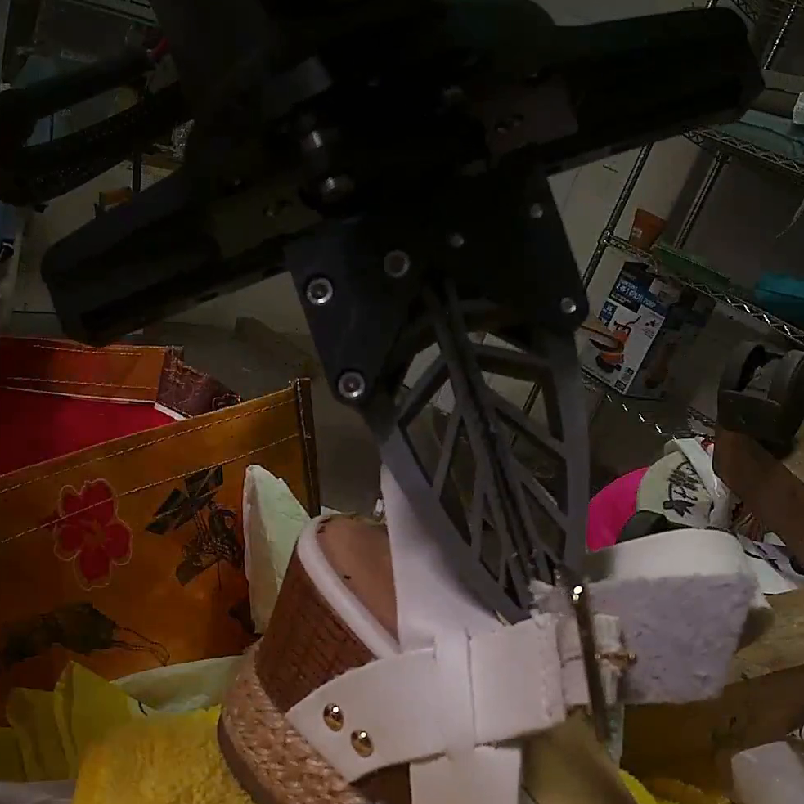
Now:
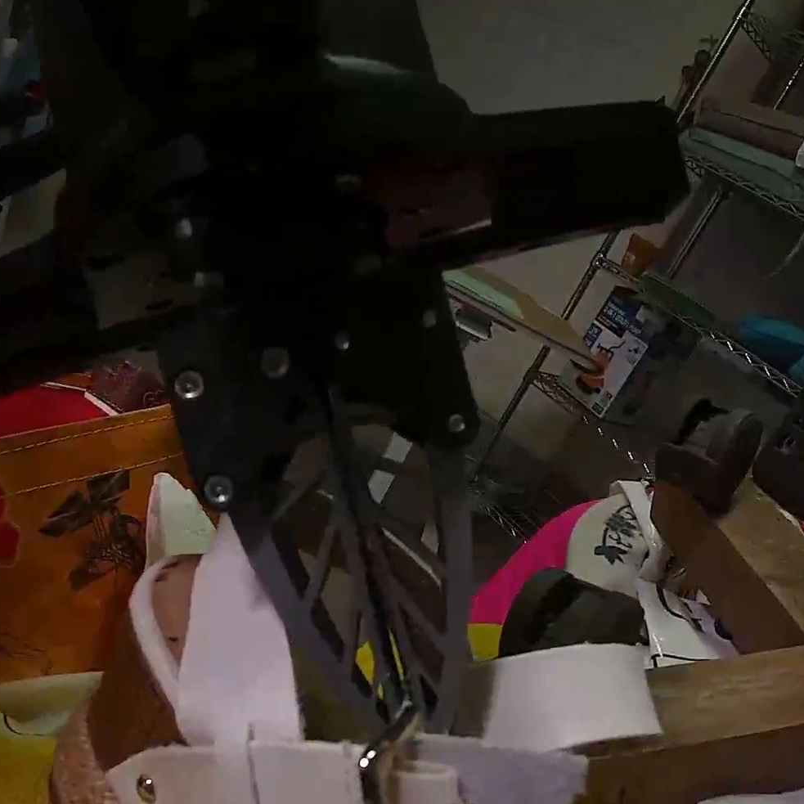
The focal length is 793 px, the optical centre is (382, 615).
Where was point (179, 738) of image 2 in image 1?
[368, 656]
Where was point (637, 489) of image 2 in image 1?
[693, 445]
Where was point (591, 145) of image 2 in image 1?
moved
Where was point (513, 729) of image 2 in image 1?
moved
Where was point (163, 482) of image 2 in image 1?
[255, 474]
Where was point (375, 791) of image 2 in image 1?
moved
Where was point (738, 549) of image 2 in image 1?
out of view
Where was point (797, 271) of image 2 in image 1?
out of view
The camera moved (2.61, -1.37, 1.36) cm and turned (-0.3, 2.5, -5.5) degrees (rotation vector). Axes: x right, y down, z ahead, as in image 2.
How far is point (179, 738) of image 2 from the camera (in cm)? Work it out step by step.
In image 1: (368, 656)
Lens distortion: small
With the camera's turn undone = (368, 656) rotated by (0.3, -2.5, 5.5) degrees = (330, 649)
Disparity in x = 330 - 179 = 151 px
Pixels from centre = 330 - 382 = -52 px
Depth = (focal length · move right - pixels from centre · move ahead) / disparity = (793 · 2.61 - (-52) · 1.36) / 151 = (2069.73 - (-70.72)) / 151 = 2140.45 / 151 = 14.2 cm
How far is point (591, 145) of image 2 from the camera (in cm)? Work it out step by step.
In image 1: it moved, so can't triangulate
Depth ≈ 13.1 cm
